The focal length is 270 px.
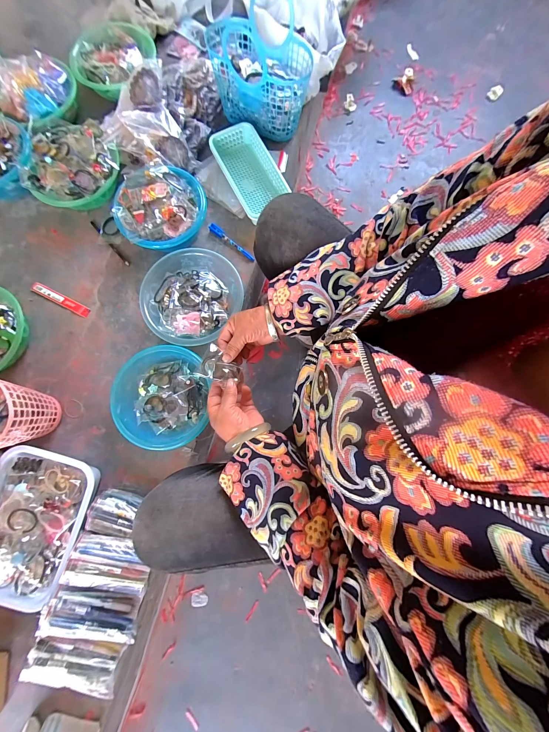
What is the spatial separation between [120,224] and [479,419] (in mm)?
811

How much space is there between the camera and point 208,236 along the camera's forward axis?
746 millimetres

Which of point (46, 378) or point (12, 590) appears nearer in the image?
point (12, 590)

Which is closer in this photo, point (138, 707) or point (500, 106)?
point (138, 707)

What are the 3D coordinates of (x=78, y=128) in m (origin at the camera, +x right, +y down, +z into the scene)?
(-0.524, -0.633, 0.710)

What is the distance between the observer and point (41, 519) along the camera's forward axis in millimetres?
539

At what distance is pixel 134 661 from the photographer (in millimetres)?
684

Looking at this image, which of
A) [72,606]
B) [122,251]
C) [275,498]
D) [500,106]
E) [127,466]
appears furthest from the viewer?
[500,106]

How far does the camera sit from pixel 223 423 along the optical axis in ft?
1.283

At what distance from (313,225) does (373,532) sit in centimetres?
42.0

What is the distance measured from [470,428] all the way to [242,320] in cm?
34.7

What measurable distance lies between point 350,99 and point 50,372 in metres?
1.416

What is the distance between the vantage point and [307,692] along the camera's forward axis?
0.691 metres

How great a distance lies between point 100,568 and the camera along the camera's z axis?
0.507 metres

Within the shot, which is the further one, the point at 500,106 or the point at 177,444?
the point at 500,106

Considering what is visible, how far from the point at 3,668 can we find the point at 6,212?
1094mm

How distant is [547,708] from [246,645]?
2.938 feet

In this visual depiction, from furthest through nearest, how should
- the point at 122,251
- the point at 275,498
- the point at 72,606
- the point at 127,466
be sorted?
the point at 122,251 > the point at 127,466 > the point at 72,606 > the point at 275,498

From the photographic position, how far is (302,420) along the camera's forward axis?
0.360 meters

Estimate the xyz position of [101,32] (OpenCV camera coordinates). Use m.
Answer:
(-0.533, -1.024, 0.816)

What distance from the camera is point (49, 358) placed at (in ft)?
2.209

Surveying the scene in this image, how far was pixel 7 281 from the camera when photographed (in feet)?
2.367

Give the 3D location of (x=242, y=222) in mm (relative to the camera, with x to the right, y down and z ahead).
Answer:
(-90, -406, 751)
